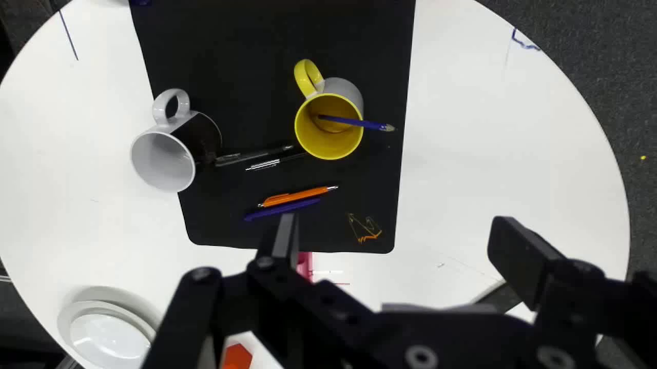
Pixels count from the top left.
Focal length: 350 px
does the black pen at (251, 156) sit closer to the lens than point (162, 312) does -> yes
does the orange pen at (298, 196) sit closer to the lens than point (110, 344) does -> yes
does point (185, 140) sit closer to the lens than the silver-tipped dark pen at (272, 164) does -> yes
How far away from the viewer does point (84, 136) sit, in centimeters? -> 57.1
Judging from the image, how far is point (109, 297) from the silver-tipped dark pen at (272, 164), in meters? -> 0.505
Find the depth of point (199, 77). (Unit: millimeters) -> 501
